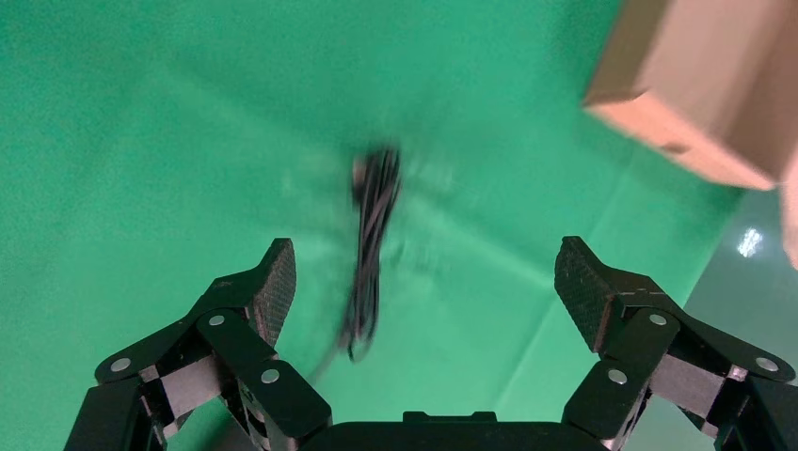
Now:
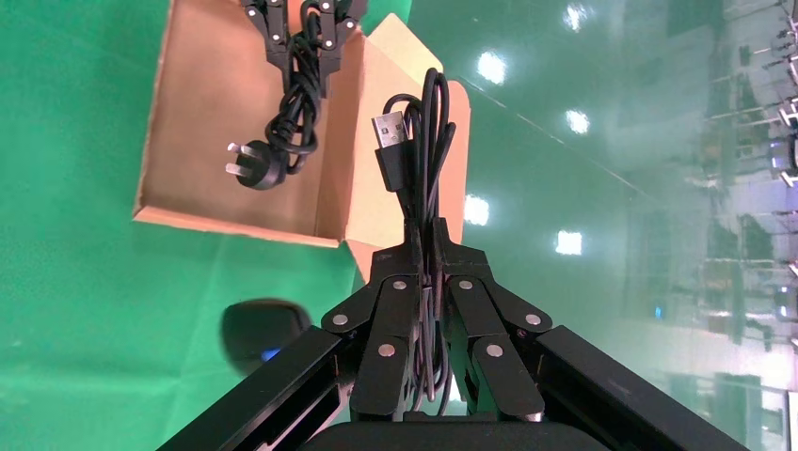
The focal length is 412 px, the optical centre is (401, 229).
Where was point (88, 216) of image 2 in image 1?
[549, 92]
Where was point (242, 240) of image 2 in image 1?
[652, 154]
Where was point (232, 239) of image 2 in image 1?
[643, 151]
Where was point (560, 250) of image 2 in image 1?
out of view
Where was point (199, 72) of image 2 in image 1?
out of view
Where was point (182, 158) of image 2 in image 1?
[633, 46]
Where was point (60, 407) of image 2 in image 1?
[485, 276]
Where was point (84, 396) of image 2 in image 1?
[501, 271]
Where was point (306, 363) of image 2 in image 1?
on the gripper
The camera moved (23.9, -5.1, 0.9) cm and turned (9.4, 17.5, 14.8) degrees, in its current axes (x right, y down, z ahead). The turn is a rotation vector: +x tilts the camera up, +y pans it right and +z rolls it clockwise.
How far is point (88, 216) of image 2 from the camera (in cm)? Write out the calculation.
In image 1: (549, 92)
Lens distortion: small
Corrected for the turn = (549, 92) rotated by (-9.4, -17.5, -14.8) degrees = (388, 154)
Shift in x = 388 - 88 = 300 px
Pixels from centre = 388 - 401 = -13 px
Depth = (focal length * move right - pixels from centre * move ahead) / shift = (412 * 23.9 - (-13) * 0.9) / 300 = (9846.8 - (-11.7)) / 300 = 9858.5 / 300 = 32.9 cm
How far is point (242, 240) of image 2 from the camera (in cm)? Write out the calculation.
In image 1: (652, 154)
Lens distortion: small
Corrected for the turn = (652, 154) rotated by (-9.4, -17.5, -14.8) degrees = (485, 189)
Shift in x = 485 - 242 = 243 px
Pixels from centre = 485 - 401 = 84 px
Depth = (focal length * move right - pixels from centre * move ahead) / shift = (412 * 23.9 - 84 * 0.9) / 243 = (9846.8 - 75.6) / 243 = 9771.2 / 243 = 40.2 cm
